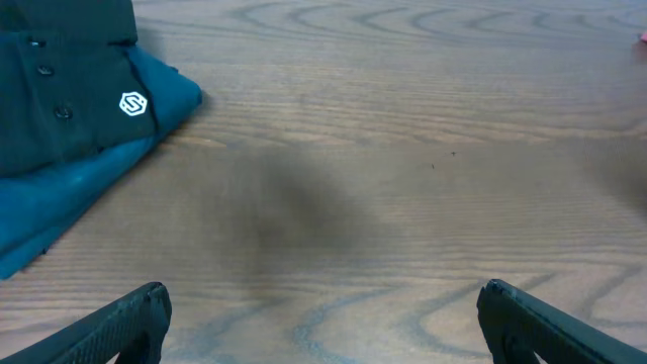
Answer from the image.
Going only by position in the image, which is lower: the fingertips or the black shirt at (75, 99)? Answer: the fingertips
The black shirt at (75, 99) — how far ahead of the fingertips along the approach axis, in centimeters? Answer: 21.9 centimeters
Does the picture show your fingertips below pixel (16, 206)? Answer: yes
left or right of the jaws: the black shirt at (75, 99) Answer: left
